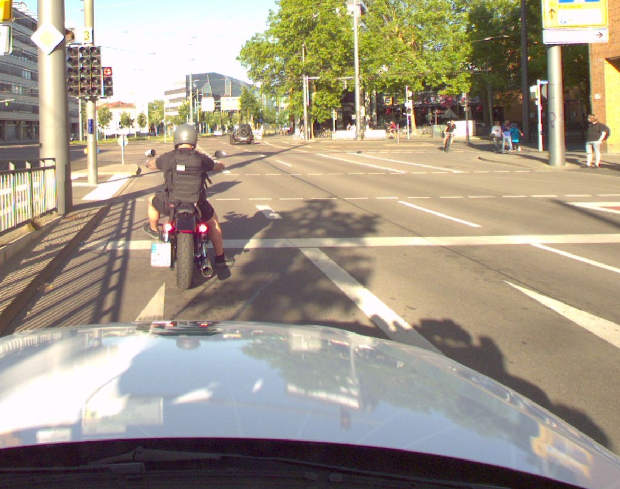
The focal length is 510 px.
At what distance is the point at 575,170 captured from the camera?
63.3 ft

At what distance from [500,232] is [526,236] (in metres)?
0.34

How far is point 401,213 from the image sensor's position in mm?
9846

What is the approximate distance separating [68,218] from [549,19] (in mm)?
18529

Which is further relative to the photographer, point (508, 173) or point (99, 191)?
point (508, 173)

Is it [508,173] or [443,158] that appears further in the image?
[443,158]

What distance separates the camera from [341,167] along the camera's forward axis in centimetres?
2012

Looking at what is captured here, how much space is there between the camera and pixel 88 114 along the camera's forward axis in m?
12.6

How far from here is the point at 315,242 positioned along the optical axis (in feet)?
23.9

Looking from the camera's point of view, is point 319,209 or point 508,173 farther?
point 508,173

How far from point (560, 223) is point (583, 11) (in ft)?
46.1

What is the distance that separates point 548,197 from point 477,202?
1.79 meters

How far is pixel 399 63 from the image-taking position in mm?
60855

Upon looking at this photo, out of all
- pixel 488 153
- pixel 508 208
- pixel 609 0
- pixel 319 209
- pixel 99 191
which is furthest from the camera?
pixel 488 153

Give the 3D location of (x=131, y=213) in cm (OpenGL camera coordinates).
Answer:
(-316, 45, -882)

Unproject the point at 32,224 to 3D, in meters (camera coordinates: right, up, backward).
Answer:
(-3.75, 0.17, -6.43)

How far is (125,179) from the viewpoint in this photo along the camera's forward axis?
47.4 feet

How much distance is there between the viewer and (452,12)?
66.9m

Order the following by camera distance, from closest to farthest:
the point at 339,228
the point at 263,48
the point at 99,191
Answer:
the point at 339,228
the point at 99,191
the point at 263,48

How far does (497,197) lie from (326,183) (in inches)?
164

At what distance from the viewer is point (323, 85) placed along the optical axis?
6585 centimetres

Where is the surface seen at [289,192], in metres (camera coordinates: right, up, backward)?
(-0.53, 1.20, -12.47)

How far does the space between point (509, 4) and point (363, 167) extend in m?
52.9
